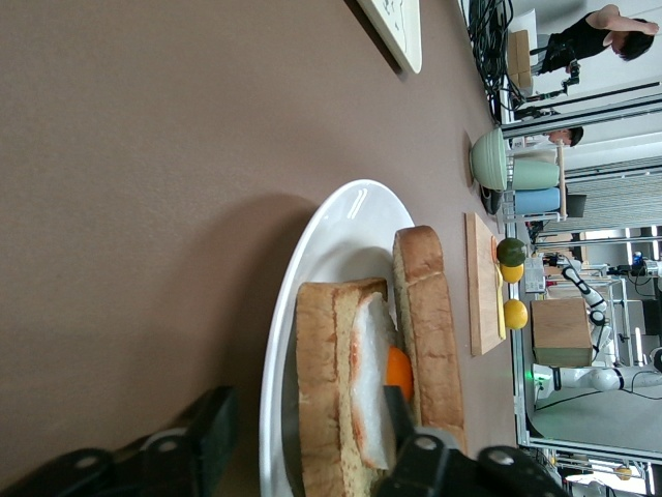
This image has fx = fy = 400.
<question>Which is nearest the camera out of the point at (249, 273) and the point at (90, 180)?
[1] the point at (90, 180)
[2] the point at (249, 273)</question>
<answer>1</answer>
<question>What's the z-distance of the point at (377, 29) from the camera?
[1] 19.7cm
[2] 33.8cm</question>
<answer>2</answer>
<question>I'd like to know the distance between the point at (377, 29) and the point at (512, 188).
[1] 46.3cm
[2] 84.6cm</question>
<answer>2</answer>
